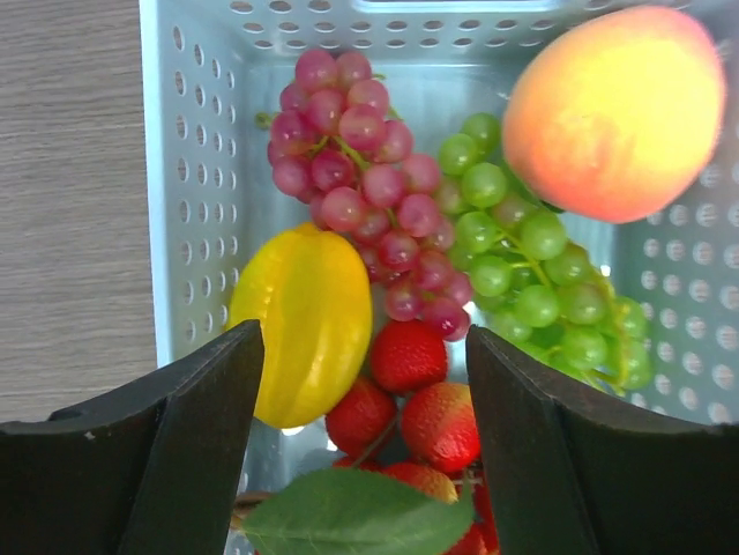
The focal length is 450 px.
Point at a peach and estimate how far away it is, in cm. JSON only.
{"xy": [614, 115], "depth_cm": 14.9}
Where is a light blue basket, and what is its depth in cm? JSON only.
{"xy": [219, 57], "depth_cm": 19.0}
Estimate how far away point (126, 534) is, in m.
0.07
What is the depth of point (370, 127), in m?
0.18
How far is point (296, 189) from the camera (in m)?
0.20
